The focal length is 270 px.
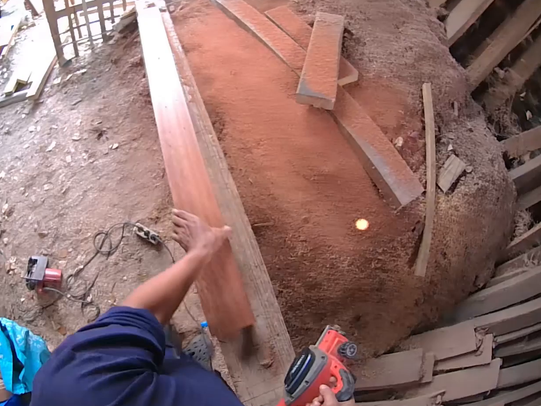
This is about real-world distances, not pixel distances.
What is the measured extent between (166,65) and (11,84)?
6.987 ft

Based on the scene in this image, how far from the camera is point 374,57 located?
3.293 feet

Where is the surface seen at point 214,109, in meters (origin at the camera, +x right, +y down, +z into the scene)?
(-0.224, -0.383, 1.043)

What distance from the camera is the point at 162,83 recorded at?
840 mm

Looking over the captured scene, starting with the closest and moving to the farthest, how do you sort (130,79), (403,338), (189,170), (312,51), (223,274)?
(223,274) → (189,170) → (312,51) → (403,338) → (130,79)

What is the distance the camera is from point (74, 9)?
4.405ft

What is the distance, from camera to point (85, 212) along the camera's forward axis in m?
1.382

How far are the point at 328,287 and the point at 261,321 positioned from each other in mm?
404

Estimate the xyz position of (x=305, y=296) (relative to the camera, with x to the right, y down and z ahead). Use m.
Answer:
(0.141, 0.358, 1.000)

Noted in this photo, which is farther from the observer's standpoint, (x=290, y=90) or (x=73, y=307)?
(x=73, y=307)

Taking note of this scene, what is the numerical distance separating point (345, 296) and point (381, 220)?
13.46 inches

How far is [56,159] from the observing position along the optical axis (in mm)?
1391

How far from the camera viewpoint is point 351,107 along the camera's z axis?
89.5cm

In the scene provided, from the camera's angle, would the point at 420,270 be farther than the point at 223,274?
Yes

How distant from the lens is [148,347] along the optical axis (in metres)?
0.240

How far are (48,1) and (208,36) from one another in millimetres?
1569

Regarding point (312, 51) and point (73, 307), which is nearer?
point (312, 51)

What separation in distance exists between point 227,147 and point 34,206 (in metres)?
1.424

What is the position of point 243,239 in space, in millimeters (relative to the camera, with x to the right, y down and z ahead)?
(-73, 101, 735)

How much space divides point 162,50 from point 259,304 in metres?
1.021

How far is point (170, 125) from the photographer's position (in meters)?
0.777

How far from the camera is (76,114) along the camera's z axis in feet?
5.173

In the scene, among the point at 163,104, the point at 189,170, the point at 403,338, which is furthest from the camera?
the point at 403,338
